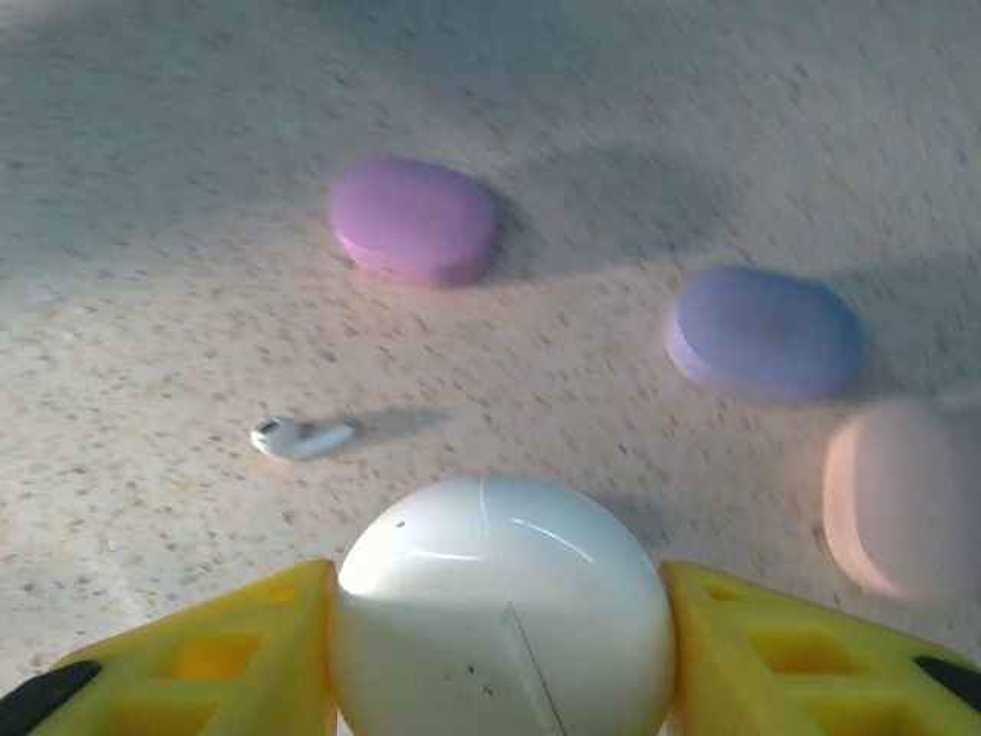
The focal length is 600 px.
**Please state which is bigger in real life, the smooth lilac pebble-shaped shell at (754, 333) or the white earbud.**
smooth lilac pebble-shaped shell

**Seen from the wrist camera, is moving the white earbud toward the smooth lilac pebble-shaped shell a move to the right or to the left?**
right

